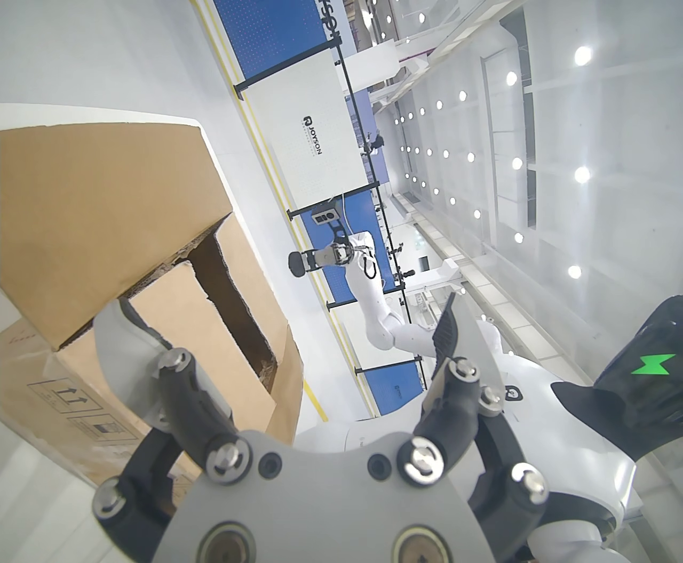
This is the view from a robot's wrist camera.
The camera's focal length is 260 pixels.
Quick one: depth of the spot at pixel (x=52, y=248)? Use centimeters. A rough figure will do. Maybe 14 cm.
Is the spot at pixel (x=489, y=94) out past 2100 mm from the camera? Yes.
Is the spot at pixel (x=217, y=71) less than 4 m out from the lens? Yes.
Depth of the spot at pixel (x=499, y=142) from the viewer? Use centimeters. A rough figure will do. I'd say 453 cm.
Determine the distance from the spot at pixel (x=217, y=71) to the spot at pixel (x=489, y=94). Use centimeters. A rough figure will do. Looks like 468 cm.
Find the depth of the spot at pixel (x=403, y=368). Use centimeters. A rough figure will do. The spot at pixel (x=403, y=368) sits about 384 cm away.
